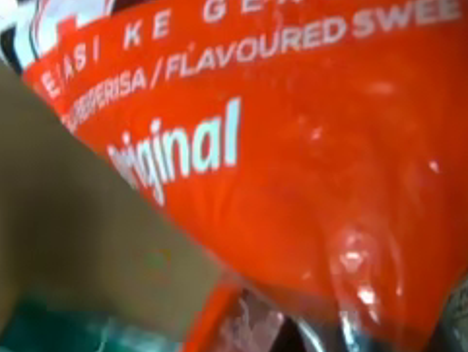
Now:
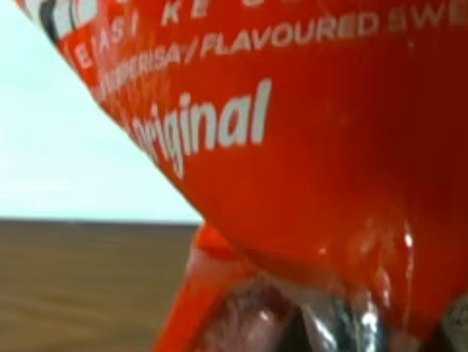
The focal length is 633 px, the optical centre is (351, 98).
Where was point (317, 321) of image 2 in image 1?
on the gripper
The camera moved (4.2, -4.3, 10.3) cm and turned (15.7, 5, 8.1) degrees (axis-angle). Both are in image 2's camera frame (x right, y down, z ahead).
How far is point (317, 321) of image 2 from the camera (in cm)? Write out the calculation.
Match in image 1: it moves with the camera, so can't triangulate
Depth by eye ≈ 7.5 cm
